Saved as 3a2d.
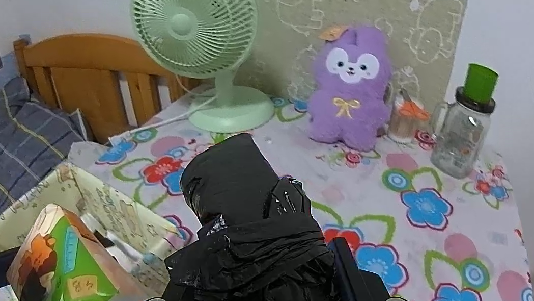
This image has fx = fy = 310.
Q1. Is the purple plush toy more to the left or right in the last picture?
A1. right

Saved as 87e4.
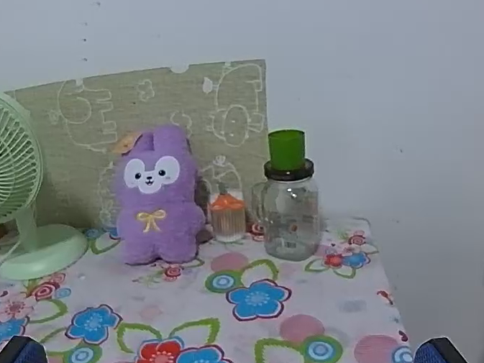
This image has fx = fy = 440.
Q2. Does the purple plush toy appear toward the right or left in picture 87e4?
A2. left

